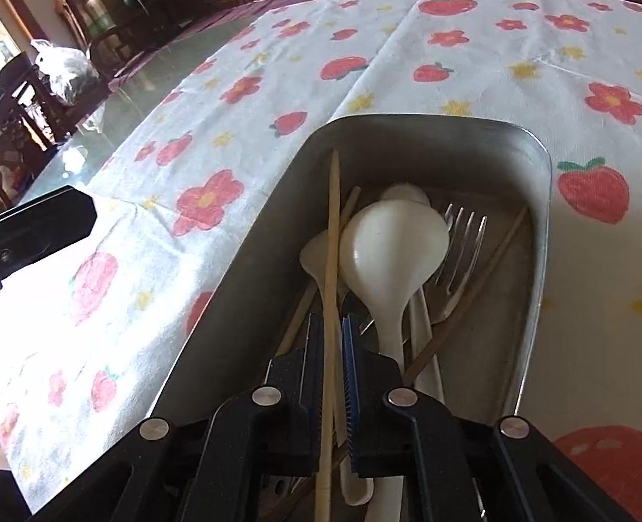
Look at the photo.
Query: Is the distance from the camera to the surface at (195,121) smaller than the distance from the camera to the surface at (225,28)? (Y/N)
Result: Y
Query: Say the depth of the surface at (238,290). I need it in metres.
Result: 0.155
Query: So is the surface at (476,248) further from the camera than 0.43 m, would you say? (Y/N)
Result: N
Query: What is the distance between the surface at (238,290) and the surface at (225,28), measured point to point, in metres?
Result: 0.710
Query: Identify whichever of the surface at (497,354) and the surface at (575,182) lies farther from the camera.
Result: surface at (575,182)
